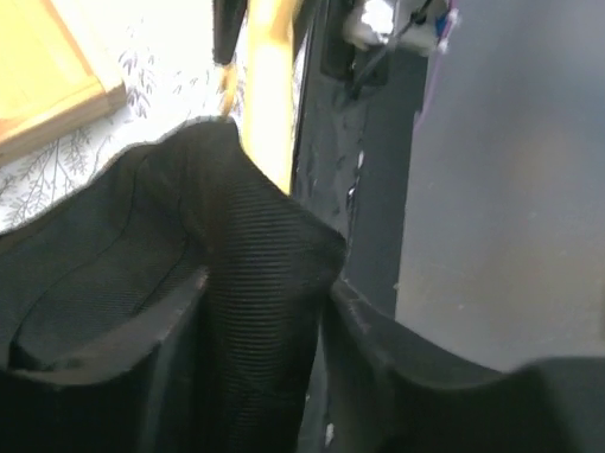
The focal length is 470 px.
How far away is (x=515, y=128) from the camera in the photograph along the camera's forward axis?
528 millimetres

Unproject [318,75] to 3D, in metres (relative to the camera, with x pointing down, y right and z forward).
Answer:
(-0.148, 0.015, 0.456)

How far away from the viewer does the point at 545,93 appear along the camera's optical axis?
54.6cm

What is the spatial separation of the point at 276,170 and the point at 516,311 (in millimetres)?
483

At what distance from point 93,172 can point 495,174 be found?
40.7 cm

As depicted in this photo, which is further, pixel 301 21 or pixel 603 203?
pixel 603 203

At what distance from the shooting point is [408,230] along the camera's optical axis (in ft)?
1.556

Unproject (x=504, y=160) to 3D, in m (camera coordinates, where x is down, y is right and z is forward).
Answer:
(-0.072, 0.220, 0.520)

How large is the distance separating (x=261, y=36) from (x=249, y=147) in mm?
28

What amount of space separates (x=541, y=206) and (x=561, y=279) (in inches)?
3.29

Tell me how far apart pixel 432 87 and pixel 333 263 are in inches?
17.38

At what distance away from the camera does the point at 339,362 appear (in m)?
0.104

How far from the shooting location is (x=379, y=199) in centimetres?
46.6

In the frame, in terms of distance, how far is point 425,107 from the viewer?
1.615 ft

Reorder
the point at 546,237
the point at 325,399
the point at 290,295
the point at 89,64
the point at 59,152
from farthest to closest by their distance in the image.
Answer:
the point at 546,237 > the point at 325,399 > the point at 59,152 > the point at 89,64 > the point at 290,295

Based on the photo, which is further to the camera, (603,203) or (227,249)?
(603,203)

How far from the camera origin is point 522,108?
0.534 meters

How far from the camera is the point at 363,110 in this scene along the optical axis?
46.9 centimetres

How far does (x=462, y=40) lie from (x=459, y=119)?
8.8cm

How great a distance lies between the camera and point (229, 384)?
103 millimetres

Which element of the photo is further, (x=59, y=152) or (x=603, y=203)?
(x=603, y=203)

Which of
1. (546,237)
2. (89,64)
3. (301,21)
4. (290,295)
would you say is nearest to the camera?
(290,295)

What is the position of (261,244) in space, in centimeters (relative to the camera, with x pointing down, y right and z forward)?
(0.4, -0.9, 9.9)
